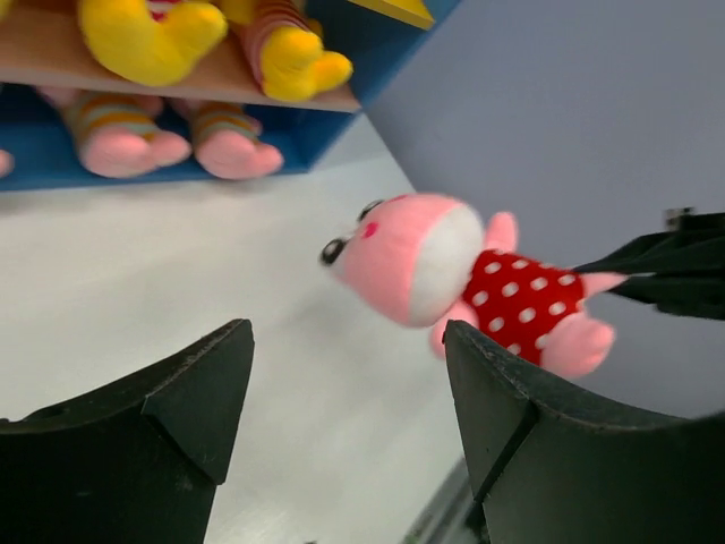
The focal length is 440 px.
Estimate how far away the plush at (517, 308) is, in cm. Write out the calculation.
Actual size ≈ 18.1 cm
Opposite edges: (358, 220), (605, 356)
Size in the image = sqrt((605 - 358)^2 + (356 - 220)^2) = 282 px
Distance = focal length * actual size / size in the image = 440 * 18.1 / 282 = 28.2 cm
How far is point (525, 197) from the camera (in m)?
0.769
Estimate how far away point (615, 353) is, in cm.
76.3
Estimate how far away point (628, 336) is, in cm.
74.3
